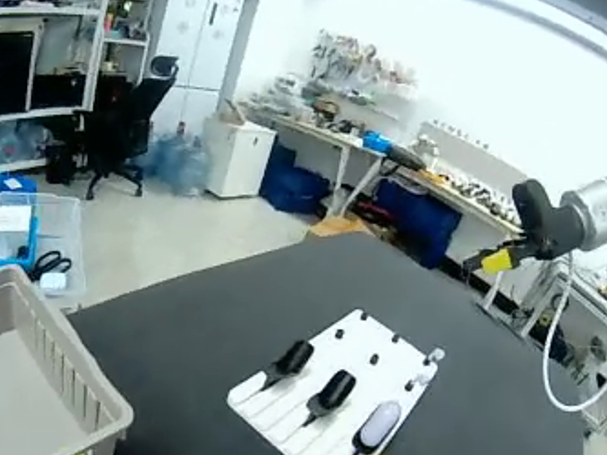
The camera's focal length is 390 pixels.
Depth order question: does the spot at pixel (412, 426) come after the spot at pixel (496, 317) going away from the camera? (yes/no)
no
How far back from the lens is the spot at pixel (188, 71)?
322 centimetres
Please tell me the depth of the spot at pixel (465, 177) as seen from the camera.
300 centimetres
